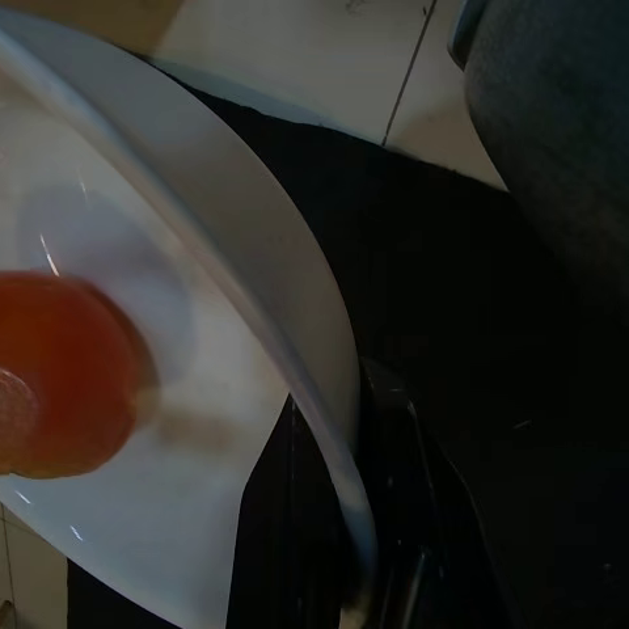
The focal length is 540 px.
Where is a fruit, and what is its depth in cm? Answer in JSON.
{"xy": [12, 370], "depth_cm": 10.9}
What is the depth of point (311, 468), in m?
0.071
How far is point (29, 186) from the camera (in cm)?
12.1
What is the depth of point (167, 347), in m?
0.135
